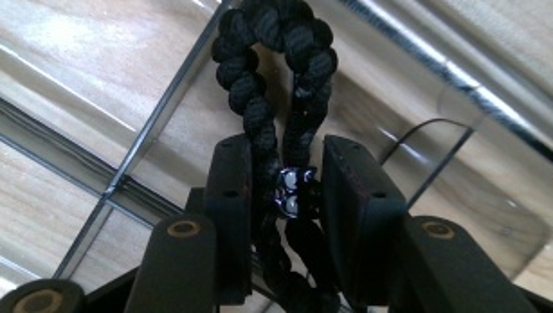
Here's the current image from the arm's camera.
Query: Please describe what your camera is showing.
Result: A looped black twisted cord with a shiny, dark piece on it lies between two black gripper jaws, with clear plastic containers and a pale wood-grain surface behind.
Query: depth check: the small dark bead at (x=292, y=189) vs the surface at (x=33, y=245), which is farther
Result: the surface at (x=33, y=245)
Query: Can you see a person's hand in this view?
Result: No, there is no person's hand in view.
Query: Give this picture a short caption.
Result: Black twisted cord between gripper jaws
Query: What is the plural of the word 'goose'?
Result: Geese
